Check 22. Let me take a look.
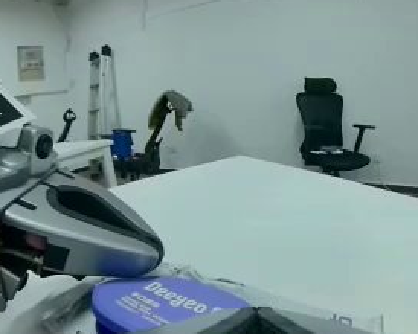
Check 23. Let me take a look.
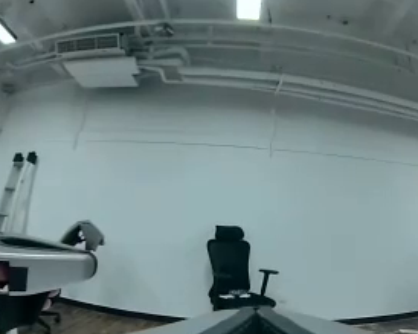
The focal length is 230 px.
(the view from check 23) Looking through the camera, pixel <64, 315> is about 2.13 m away.
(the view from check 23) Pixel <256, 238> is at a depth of 2.38 m.
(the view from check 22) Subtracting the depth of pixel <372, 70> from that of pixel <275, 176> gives -1.28 m.
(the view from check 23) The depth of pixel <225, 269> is 2.13 m.
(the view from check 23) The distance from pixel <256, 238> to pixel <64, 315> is 2.32 m.
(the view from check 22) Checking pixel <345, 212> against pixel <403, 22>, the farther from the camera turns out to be pixel <403, 22>.
